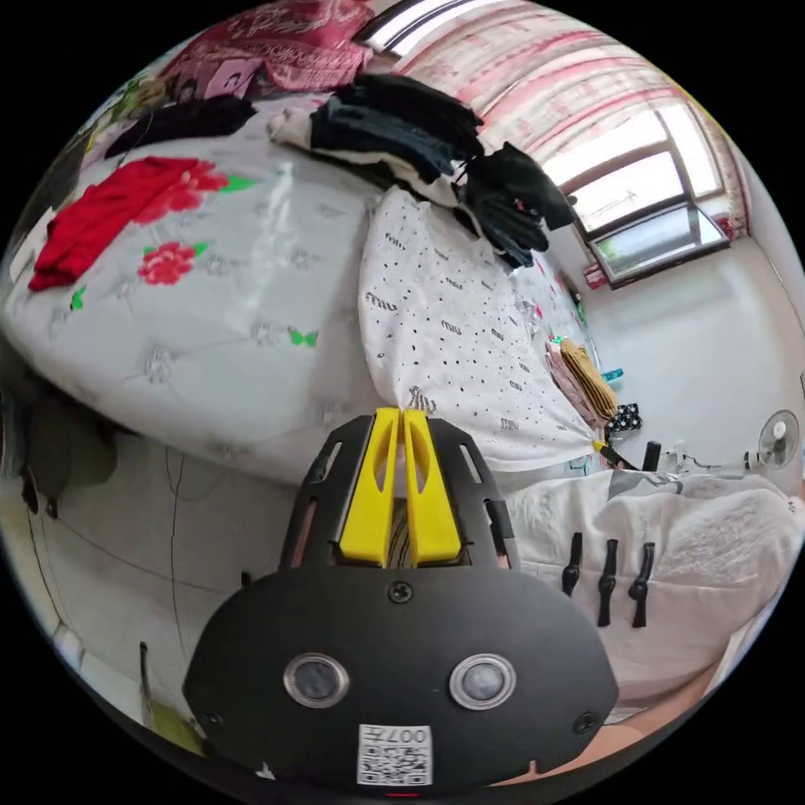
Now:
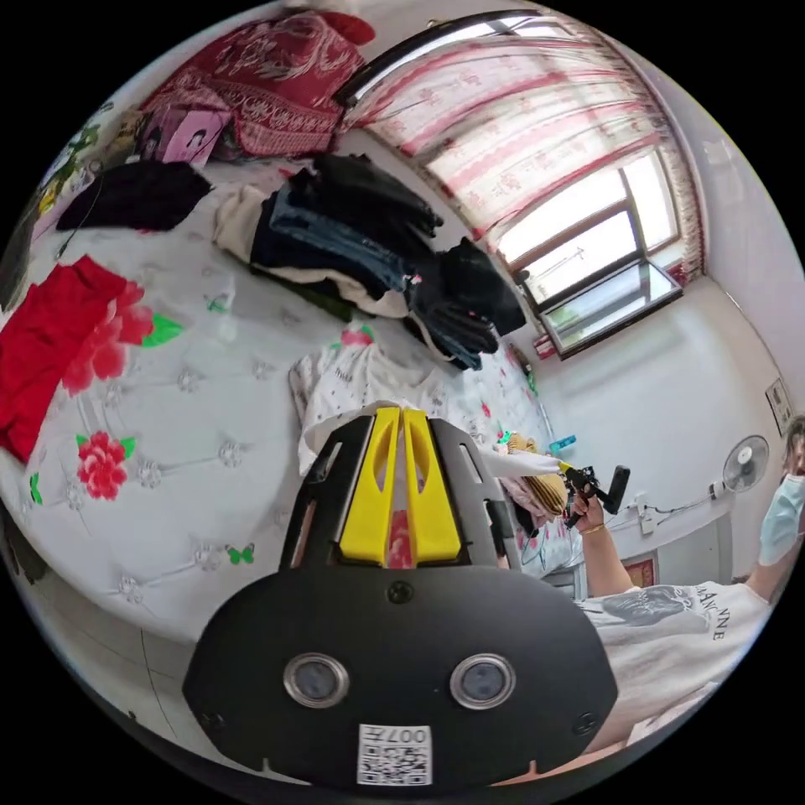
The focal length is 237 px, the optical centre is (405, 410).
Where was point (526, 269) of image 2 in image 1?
[574, 194]
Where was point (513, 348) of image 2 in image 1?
[562, 274]
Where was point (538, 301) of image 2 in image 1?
[588, 229]
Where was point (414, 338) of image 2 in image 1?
[465, 228]
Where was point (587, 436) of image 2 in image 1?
[634, 371]
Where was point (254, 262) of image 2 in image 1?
[315, 147]
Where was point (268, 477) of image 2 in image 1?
[335, 284]
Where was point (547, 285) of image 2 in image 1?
[595, 214]
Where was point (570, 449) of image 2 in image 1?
[617, 382]
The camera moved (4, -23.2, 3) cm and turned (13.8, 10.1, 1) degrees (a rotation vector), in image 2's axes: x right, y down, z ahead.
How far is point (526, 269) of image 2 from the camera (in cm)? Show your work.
In image 1: (574, 194)
Lens distortion: too large to triangulate
Depth by eye ~ 204.1 cm
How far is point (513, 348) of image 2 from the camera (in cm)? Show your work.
In image 1: (562, 274)
Lens distortion: too large to triangulate
Depth by eye ~ 255.3 cm
